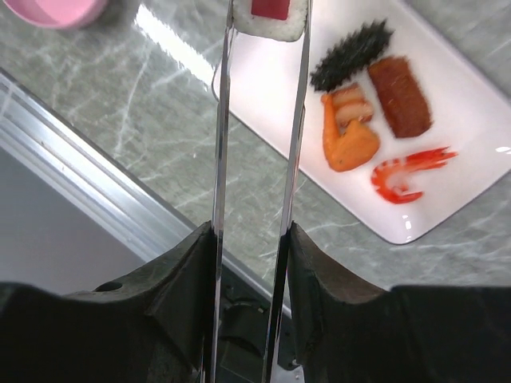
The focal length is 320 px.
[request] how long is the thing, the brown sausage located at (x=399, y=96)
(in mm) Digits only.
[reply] 72
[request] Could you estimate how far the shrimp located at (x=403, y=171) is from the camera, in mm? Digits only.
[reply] 289
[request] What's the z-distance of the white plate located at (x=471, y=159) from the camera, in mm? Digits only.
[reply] 273
